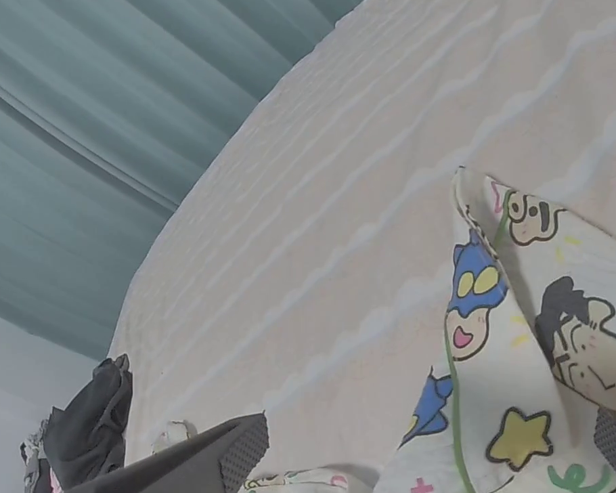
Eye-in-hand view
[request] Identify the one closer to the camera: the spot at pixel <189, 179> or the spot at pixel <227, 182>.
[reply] spot at pixel <227, 182>
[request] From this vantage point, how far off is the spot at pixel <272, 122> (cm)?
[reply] 74.9
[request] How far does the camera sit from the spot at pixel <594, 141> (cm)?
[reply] 12.6
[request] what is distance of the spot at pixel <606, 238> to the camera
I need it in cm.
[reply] 9.7
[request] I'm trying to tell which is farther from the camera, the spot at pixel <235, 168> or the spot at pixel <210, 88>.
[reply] spot at pixel <210, 88>
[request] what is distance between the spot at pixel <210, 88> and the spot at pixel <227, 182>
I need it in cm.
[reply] 72.7
